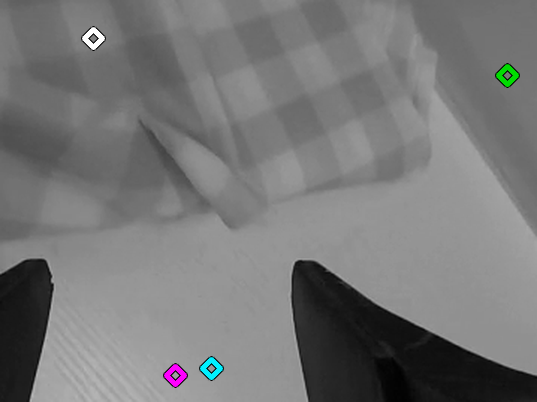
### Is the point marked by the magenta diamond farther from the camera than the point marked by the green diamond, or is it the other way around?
point marked by the green diamond

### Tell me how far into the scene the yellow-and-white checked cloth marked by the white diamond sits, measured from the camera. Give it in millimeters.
295

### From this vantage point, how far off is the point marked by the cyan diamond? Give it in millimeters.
295

